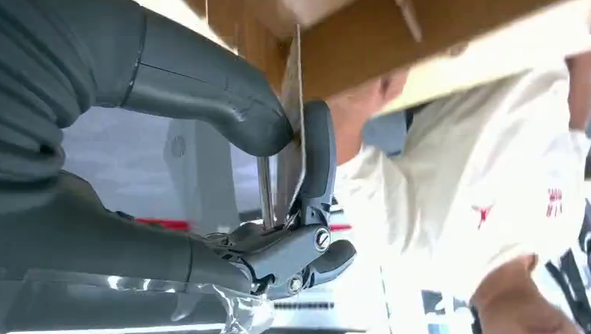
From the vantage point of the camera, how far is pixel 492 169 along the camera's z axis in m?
0.645

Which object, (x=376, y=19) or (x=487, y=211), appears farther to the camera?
(x=487, y=211)

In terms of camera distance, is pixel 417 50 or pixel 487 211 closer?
pixel 417 50

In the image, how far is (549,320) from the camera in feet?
1.881

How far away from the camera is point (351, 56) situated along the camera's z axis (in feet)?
0.689

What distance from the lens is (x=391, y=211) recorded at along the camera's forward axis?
67.9 cm

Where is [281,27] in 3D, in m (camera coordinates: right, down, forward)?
(-0.010, -0.103, 0.240)

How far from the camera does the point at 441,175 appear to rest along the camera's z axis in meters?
0.664

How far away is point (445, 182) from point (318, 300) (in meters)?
4.919

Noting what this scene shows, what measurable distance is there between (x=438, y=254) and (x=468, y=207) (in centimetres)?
10.9

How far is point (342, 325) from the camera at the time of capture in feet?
15.917

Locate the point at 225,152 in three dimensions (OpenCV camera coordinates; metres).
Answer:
(-0.293, -0.059, 1.358)

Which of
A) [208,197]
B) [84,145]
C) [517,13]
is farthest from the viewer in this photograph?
[84,145]

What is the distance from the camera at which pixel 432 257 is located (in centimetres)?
64.9

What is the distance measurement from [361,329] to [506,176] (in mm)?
4737

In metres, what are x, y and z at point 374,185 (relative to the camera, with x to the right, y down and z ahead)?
(0.163, 0.038, 0.677)

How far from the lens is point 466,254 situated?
647mm

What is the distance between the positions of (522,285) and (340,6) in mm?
668

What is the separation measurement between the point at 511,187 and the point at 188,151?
40.32 inches

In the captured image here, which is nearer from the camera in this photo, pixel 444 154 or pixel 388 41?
pixel 388 41

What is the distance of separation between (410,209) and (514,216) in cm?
20.3

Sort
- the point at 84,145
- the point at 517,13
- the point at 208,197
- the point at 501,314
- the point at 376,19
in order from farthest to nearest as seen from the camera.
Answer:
the point at 84,145 > the point at 208,197 > the point at 501,314 > the point at 376,19 > the point at 517,13

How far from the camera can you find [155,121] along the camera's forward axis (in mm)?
2117
